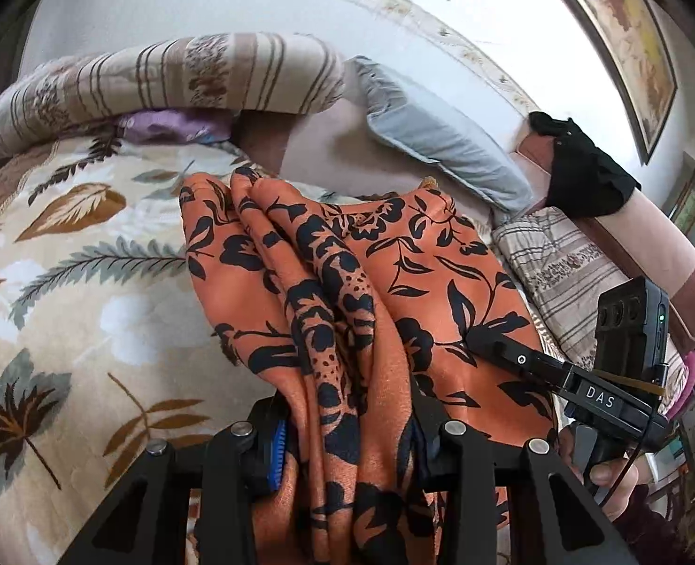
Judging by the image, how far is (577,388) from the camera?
11.1 cm

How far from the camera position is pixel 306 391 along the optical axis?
91 millimetres

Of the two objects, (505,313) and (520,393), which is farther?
(505,313)

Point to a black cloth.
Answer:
(580, 169)

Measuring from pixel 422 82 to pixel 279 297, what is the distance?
0.933 m

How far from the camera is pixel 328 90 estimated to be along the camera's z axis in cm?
39.1

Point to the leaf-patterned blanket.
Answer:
(73, 305)

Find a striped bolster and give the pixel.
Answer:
[167,74]

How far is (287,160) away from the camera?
539mm

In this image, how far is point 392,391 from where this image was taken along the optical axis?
0.283 feet

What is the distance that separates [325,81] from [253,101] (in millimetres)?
121

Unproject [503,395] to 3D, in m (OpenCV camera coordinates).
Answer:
(0.096, 0.067, 0.149)

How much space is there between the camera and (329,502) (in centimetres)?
6.7

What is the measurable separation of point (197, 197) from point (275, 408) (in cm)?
13.5

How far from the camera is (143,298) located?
8.88 inches

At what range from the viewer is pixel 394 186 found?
63.4 centimetres

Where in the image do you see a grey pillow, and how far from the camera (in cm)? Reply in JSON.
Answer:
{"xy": [439, 136], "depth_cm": 53.7}

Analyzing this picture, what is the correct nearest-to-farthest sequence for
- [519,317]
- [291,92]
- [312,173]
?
[519,317] < [291,92] < [312,173]

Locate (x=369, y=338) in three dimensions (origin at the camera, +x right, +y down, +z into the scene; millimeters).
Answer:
(8, 19, 99)

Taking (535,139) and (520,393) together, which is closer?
(520,393)

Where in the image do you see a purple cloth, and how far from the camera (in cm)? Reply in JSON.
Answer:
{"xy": [172, 124], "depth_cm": 35.5}

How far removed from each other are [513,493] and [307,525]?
0.066 m
